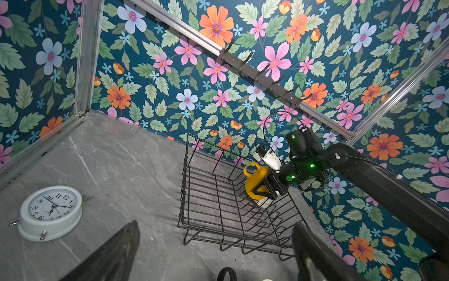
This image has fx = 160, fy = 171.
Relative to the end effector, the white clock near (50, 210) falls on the left.
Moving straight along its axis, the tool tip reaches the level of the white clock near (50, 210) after 15.0 cm.
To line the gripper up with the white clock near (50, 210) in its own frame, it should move 30.5 cm to the left and 14.9 cm down.
